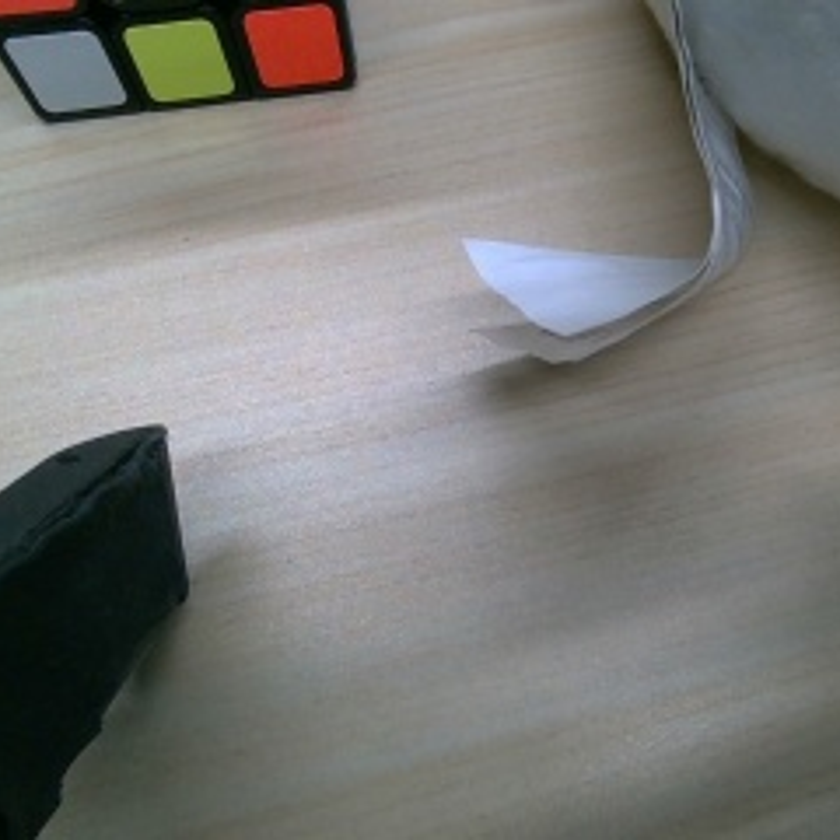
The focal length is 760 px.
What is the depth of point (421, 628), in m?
0.096
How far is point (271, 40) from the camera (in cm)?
12.4
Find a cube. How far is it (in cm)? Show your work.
Pixel: (176, 54)
Opposite edges: (1, 61), (355, 61)
Size in pixels = 355 - 1 = 354 px
Real size: about 5.6 cm
Distance = focal length * real size / size in pixels = 760 * 5.6 / 354 = 12.0 cm
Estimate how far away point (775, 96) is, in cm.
10.1
